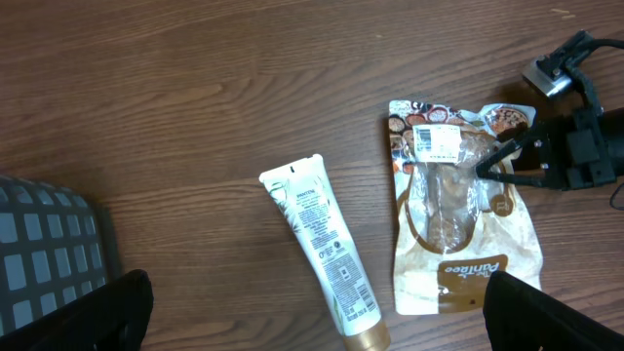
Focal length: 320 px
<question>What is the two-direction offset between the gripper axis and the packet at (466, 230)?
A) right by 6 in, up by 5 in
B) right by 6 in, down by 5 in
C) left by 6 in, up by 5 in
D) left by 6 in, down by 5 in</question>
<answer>B</answer>
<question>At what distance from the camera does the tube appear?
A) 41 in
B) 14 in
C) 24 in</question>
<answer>B</answer>
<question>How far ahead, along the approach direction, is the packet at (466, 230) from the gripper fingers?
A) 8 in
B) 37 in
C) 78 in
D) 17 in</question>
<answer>A</answer>
